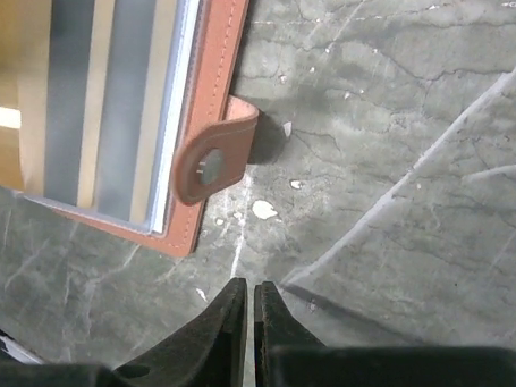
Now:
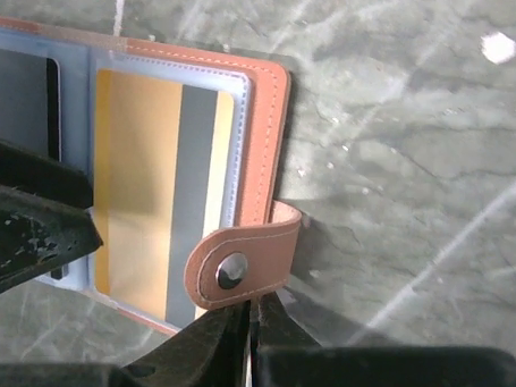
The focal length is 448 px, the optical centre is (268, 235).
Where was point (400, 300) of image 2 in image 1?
[379, 208]
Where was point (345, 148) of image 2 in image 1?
[327, 50]
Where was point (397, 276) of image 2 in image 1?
[377, 183]
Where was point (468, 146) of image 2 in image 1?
[451, 44]
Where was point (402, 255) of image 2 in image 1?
[381, 162]
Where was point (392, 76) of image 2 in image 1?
out of view
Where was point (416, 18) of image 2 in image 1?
out of view
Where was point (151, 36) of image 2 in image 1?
out of view
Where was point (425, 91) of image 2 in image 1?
out of view
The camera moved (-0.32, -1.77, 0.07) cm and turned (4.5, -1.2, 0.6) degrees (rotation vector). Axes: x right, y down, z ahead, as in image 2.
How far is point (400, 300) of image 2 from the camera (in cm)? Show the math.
In image 1: (379, 208)
Lens distortion: small
Without the rotation = (379, 208) rotated by (-4.5, 1.2, -0.6) degrees = (389, 242)
Parallax in y = 242 - 300 = -58 px
Pixels from centre = 242 - 235 = 7 px
Depth = (focal length × move down - pixels from centre × move ahead) / parallax = (448 × (-1.77) - 7 × 0.07) / (-58) = (-792.96 - 0.49) / (-58) = -793.45 / (-58) = 13.7 cm
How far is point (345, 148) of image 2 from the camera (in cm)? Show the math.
In image 1: (327, 50)
Lens distortion: small
Without the rotation = (327, 50) rotated by (-4.5, 1.2, -0.6) degrees = (333, 89)
Parallax in y = 89 - 148 = -59 px
Pixels from centre = 89 - 235 = -146 px
Depth = (focal length × move down - pixels from centre × move ahead) / parallax = (448 × (-1.77) - (-146) × 0.07) / (-59) = (-792.96 - (-10.22)) / (-59) = -782.74 / (-59) = 13.3 cm
